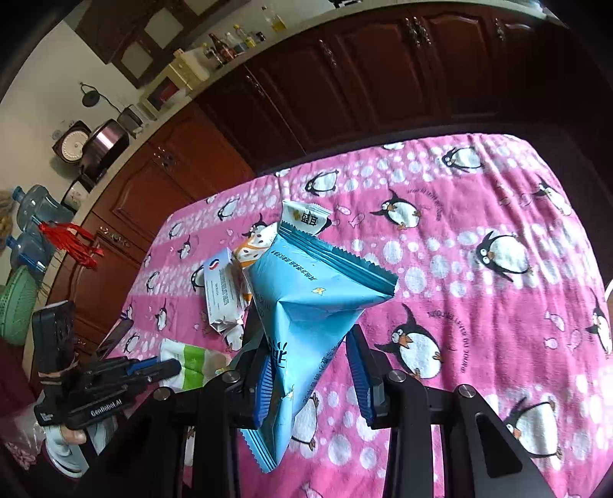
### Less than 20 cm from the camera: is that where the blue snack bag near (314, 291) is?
yes

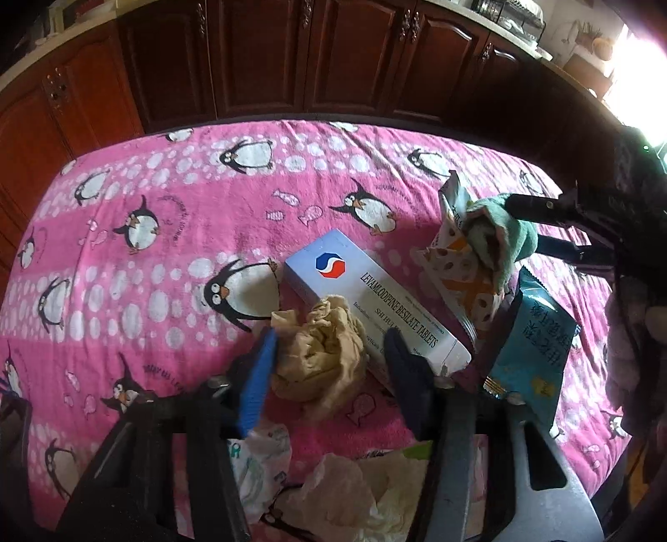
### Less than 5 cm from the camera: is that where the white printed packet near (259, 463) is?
no

